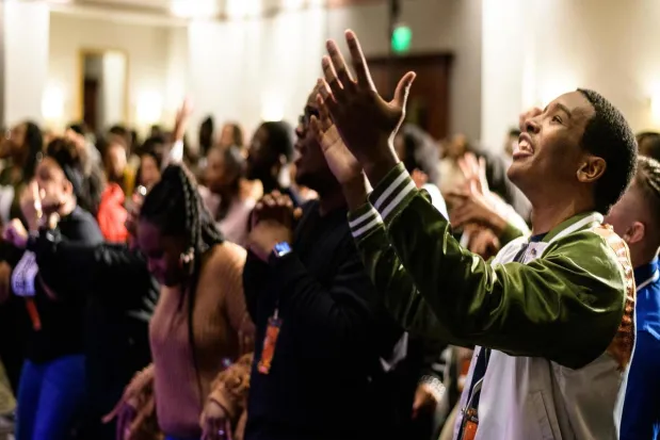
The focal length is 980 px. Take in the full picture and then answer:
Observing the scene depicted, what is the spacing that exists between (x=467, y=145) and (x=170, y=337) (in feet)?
18.7

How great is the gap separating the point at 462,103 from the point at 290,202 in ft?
31.6

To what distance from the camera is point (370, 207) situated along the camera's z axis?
6.19ft

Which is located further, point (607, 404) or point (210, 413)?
point (210, 413)

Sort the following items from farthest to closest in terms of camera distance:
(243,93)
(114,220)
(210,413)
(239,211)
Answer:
(243,93) → (114,220) → (239,211) → (210,413)

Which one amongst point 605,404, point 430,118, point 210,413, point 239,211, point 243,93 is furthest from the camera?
point 243,93

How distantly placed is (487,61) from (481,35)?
0.37m

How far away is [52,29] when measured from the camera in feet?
56.2

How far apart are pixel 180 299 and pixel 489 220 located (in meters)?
1.06

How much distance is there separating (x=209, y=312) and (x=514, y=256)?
1.31 m

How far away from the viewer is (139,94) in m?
18.0

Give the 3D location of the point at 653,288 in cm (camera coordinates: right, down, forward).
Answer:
(84, 18, 256)

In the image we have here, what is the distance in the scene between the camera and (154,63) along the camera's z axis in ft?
59.4

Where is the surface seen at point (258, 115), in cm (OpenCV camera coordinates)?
(-112, -163, 1538)

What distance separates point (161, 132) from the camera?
11.0m

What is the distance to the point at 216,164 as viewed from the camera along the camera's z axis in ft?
17.8

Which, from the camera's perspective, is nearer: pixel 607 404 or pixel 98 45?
pixel 607 404

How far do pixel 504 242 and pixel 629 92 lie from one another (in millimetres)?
4990

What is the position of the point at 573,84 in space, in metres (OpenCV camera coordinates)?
(2.10, -1.17, 8.50)

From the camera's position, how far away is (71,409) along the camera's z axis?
161 inches

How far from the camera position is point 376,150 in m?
1.68

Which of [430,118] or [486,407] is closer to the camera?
[486,407]

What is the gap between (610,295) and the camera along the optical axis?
1.77m
